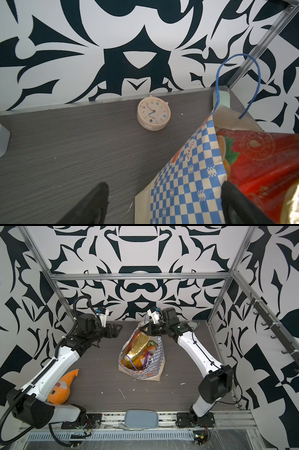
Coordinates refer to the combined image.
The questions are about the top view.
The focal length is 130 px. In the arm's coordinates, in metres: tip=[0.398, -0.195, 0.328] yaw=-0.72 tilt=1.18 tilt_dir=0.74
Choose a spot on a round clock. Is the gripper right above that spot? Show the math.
Round clock: at (154, 116)
Spot straight below the gripper: (129, 223)
Offset right in the picture ≈ 0.044 m
Offset up in the picture ≈ 0.286 m
Picture right, in the arm's axes = (cos(yaw), sin(yaw)) = (cos(-0.72), sin(-0.72)) = (0.752, -0.659)
Picture up, in the arm's axes = (-sin(yaw), cos(yaw)) = (0.659, 0.752)
Move = offset right · picture right + offset up · picture up = 0.044 · (0.752, -0.659) + 0.286 · (0.659, 0.752) = (0.222, 0.186) m
Goal = tip + move = (0.398, -0.195) + (0.222, 0.186) = (0.620, -0.009) m
Length of the move = √(0.222² + 0.186²) = 0.290 m
Lined up (within 0.02 m)? 0.290 ≥ 0.02, so no
